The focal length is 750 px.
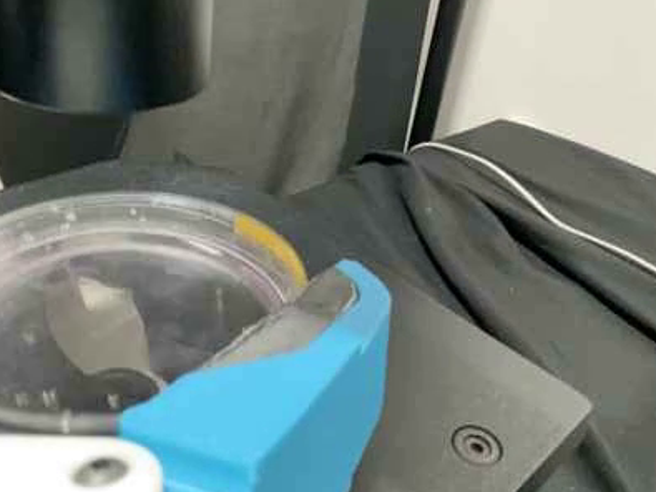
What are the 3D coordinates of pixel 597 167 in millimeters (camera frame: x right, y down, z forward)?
(282, -83, 781)

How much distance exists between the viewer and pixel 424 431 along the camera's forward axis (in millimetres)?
185

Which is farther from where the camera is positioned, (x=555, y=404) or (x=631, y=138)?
(x=631, y=138)

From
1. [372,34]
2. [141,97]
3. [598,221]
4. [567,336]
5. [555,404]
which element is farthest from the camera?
[372,34]

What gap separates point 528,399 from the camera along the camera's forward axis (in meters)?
0.198

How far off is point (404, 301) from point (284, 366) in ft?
0.460

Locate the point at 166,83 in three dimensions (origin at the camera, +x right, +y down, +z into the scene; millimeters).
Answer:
(-28, -28, 128)

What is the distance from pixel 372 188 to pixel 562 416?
49.1cm

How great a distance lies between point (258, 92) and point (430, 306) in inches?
23.63

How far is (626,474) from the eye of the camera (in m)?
0.441

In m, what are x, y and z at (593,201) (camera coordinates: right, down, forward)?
(0.250, -0.042, 0.703)

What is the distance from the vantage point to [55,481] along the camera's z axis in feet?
0.213

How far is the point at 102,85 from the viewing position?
0.401 feet

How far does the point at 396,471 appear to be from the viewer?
6.89 inches

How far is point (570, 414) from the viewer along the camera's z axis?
0.196 m

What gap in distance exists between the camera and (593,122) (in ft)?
2.697

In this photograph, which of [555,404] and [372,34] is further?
[372,34]

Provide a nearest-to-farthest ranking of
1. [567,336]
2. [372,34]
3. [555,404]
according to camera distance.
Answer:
[555,404]
[567,336]
[372,34]

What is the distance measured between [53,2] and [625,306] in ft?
1.758

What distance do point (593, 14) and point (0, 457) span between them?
0.815 meters

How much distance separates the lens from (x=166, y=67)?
0.126 m

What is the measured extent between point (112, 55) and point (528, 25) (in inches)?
31.07

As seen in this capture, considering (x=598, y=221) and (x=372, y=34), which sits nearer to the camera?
(x=598, y=221)
